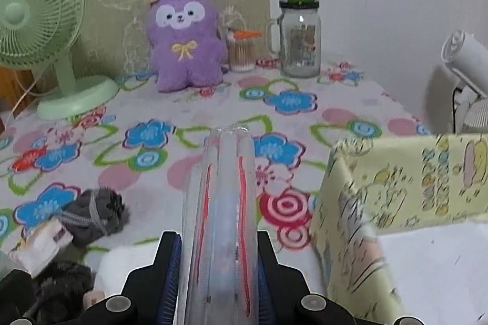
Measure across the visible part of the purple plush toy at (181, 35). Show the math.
True size ≈ 12.6 cm
Edges: (148, 40), (217, 30)
Size in the image = √((217 − 148)² + (40 − 30)²) = 70 px
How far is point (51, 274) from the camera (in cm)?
21.7
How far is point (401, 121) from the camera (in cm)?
40.5
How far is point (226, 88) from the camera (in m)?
0.555
